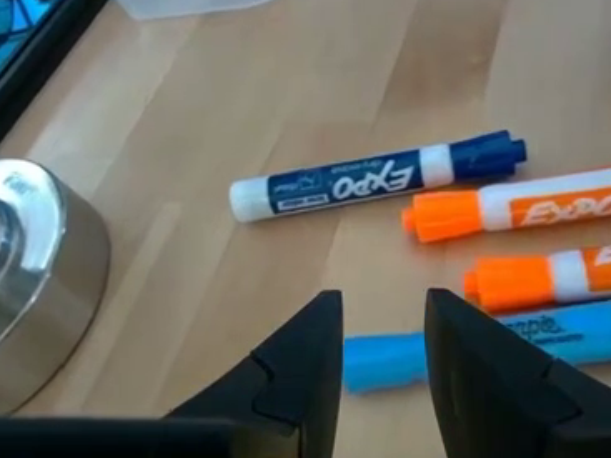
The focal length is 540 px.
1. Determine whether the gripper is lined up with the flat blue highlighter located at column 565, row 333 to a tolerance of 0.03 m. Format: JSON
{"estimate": false}
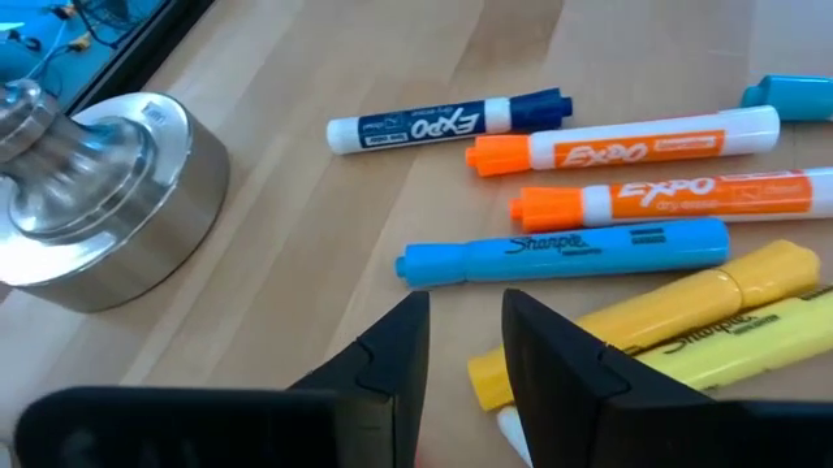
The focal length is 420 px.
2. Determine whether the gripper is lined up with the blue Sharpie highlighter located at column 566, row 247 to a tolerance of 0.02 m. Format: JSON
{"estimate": false}
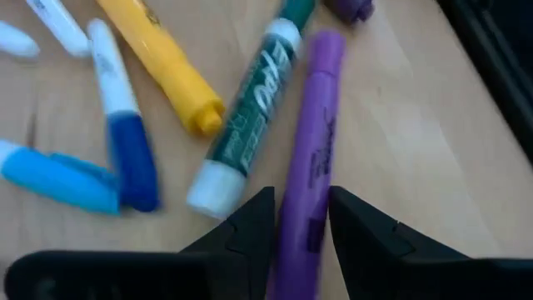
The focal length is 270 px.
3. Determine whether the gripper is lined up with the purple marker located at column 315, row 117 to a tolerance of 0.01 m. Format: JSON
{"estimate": false}
